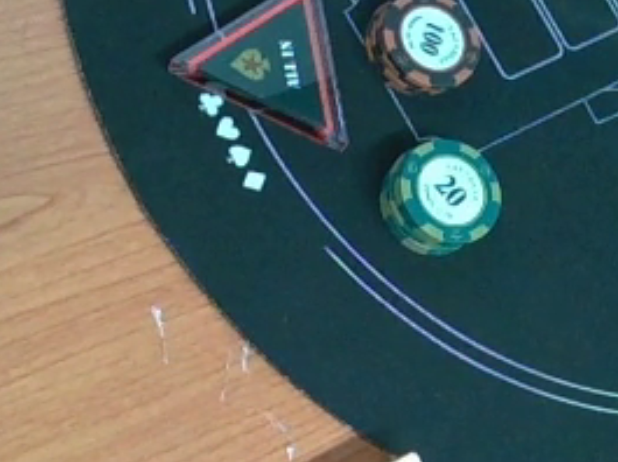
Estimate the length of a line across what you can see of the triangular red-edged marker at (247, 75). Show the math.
Real size ~ 5.3 cm
Edge pixels: (197, 85), (333, 60)
Size in the image = sqrt((333 - 197)**2 + (85 - 60)**2) = 138 px
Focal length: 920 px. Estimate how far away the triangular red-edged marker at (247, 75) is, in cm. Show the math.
Depth = focal length * real size / size in the image = 920 * 5.3 / 138 = 35.3 cm
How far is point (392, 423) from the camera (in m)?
0.329
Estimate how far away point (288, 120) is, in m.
0.339
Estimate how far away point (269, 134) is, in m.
0.338
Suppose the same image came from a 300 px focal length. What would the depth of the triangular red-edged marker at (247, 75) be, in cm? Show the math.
Depth = focal length * real size / size in the image = 300 * 5.3 / 138 = 11.5 cm
